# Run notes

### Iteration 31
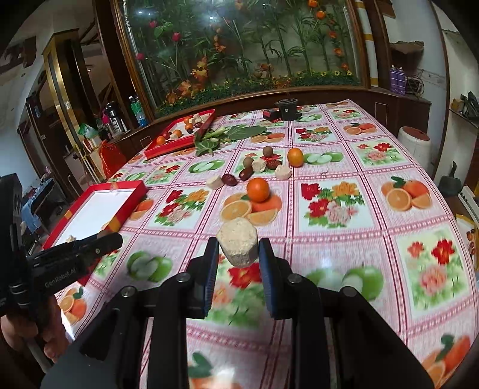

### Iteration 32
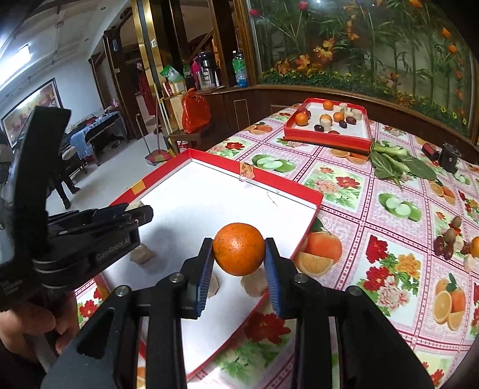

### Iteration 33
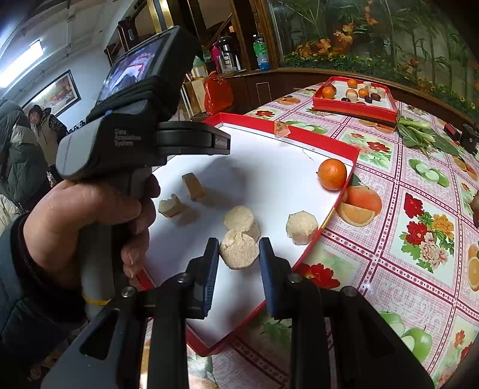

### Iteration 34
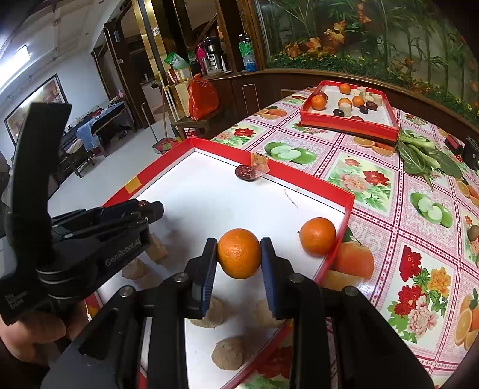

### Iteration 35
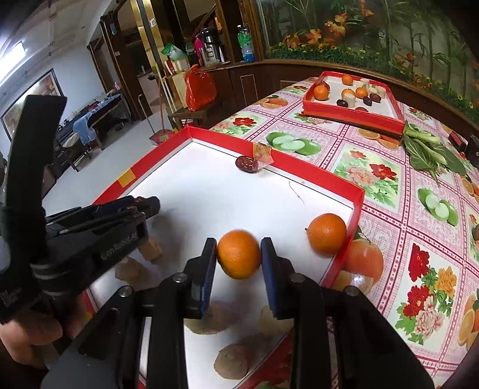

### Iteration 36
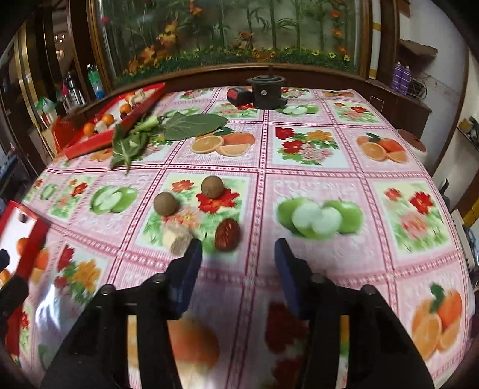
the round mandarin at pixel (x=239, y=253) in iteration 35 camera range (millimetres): 102
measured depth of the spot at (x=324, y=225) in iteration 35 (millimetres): 126
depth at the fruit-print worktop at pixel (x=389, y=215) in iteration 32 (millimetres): 195
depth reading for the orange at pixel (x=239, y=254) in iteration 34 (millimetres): 102
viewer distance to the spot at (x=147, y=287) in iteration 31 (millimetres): 194
